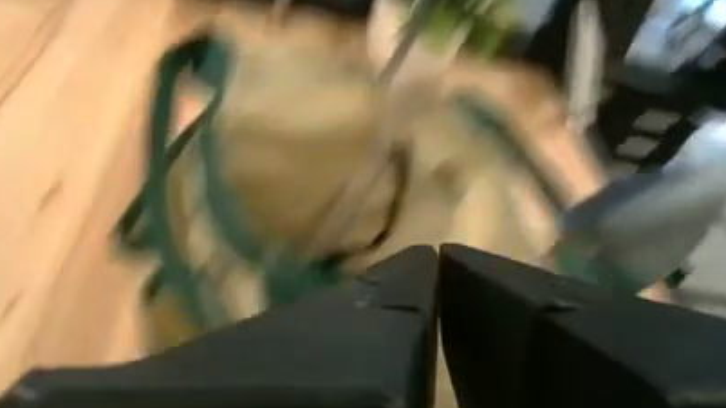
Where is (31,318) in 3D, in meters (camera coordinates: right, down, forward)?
(-0.162, 0.056, 0.293)

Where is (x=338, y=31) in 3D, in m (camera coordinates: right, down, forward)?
(-0.025, -0.183, 0.613)

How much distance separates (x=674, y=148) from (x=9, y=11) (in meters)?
0.767

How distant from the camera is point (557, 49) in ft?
2.166

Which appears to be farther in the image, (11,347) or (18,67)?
(18,67)

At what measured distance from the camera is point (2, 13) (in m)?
0.468

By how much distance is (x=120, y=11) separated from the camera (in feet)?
1.708

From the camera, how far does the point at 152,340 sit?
29.8 cm

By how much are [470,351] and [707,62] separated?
0.793m

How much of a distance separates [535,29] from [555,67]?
0.182ft

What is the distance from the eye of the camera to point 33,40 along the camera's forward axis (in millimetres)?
454

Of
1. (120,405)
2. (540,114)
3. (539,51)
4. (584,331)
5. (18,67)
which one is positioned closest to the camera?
(120,405)

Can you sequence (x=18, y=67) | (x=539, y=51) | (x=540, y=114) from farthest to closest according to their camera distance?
(x=539, y=51) → (x=540, y=114) → (x=18, y=67)

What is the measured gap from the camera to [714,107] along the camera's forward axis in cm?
72.8

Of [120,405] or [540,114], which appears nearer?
[120,405]

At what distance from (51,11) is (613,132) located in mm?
645

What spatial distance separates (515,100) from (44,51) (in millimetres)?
441

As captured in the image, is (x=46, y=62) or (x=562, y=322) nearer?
(x=562, y=322)

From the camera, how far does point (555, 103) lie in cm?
63.7

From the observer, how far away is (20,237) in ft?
1.063

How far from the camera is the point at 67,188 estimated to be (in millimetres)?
358

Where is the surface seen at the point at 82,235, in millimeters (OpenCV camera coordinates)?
(-158, 17, 336)
